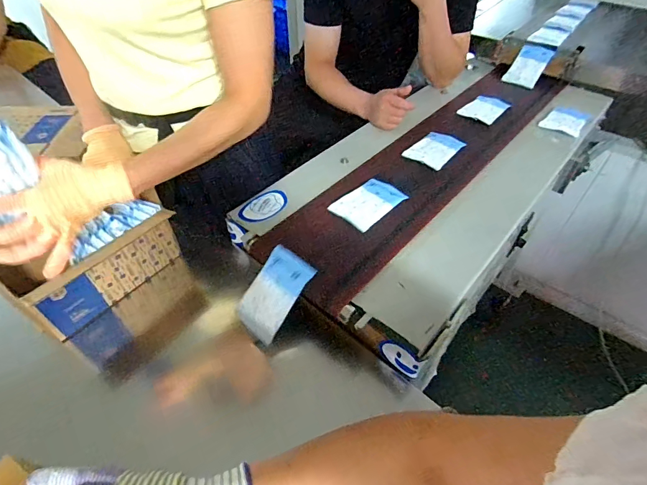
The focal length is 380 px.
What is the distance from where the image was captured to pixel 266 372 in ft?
3.702

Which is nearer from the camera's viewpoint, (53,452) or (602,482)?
(602,482)

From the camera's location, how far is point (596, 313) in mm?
1548

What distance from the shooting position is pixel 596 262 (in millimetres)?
1424

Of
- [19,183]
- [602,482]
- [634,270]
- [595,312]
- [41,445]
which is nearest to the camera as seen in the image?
[602,482]

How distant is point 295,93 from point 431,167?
1.536 ft

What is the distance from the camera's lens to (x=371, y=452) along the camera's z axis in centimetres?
37.7

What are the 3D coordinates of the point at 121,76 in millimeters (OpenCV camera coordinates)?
(-292, -240, 547)

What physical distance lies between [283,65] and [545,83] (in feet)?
2.463

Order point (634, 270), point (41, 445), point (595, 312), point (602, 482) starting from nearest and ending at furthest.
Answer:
point (602, 482), point (41, 445), point (634, 270), point (595, 312)

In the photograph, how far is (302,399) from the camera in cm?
113.2

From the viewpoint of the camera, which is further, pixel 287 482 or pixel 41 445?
pixel 41 445

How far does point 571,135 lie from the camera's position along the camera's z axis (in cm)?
87.1

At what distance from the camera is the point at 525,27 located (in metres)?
1.134

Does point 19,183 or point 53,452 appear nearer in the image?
point 19,183

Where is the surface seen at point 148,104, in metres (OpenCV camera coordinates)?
(-0.264, -0.209, 0.573)

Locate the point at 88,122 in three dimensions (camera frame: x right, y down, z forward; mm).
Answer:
(-405, -208, 655)

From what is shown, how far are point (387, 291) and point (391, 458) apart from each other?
249mm

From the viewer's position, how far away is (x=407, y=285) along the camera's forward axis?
598 millimetres

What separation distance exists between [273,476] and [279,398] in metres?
0.803

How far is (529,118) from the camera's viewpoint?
953 mm

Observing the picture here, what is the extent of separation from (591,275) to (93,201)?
168.0cm

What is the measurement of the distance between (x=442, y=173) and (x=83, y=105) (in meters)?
0.670
